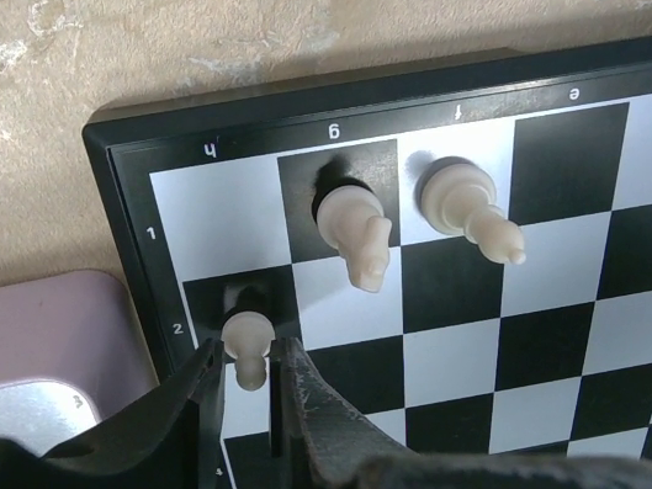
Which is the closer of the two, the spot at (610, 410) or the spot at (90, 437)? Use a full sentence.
In the comparison between the spot at (610, 410) and the spot at (90, 437), the closer to the camera is the spot at (90, 437).
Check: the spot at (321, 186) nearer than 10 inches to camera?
Yes
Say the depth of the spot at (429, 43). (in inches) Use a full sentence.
The depth of the spot at (429, 43) is 5.8 inches.
